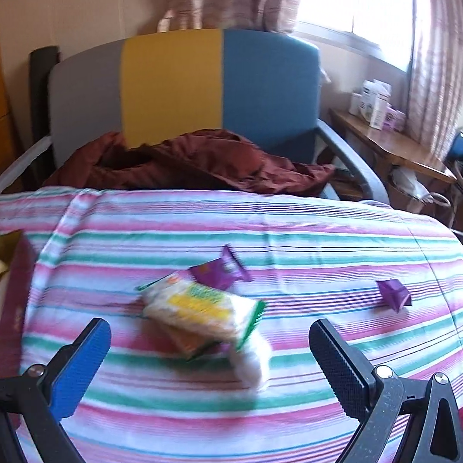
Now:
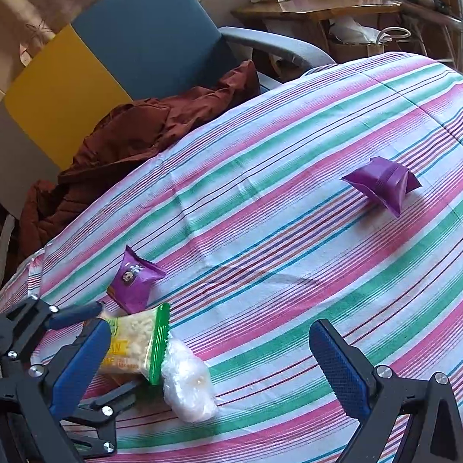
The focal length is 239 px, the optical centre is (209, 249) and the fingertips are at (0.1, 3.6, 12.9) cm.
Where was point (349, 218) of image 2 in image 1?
[368, 304]
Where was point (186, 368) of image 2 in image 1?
[262, 349]
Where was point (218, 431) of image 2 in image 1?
[256, 406]
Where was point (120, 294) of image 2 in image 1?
[215, 276]
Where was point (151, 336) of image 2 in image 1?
[249, 316]
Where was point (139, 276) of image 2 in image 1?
[233, 272]
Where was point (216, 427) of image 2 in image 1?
[255, 404]
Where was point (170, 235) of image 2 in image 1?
[256, 257]
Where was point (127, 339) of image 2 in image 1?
[227, 310]
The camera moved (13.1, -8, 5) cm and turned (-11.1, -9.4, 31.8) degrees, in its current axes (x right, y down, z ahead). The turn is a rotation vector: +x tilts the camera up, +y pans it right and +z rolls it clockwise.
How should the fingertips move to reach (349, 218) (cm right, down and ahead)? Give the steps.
Match in image 1: (368, 304)
Lens distortion: too large to triangulate
Estimated depth ≈ 17.0 cm
Right of the camera ≈ 11.4 cm
Down from the camera ≈ -2.5 cm
Offset = (right, down, depth) - fingertips = (11.4, -2.5, 17.0) - (0.1, 3.6, 12.9) = (11.3, -6.1, 4.1) cm
If I closed now, would that point be between the fingertips? no
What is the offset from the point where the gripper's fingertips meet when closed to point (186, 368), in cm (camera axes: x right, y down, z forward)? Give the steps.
Match in image 1: (262, 349)
Lens distortion: too large to triangulate
Estimated depth ≈ 15.1 cm
Right of the camera ≈ -1.6 cm
Down from the camera ≈ 8.2 cm
Offset = (right, down, depth) - fingertips = (-1.6, 8.2, 15.1) - (0.1, 3.6, 12.9) = (-1.7, 4.6, 2.2) cm
If I closed now, would that point be between the fingertips? no
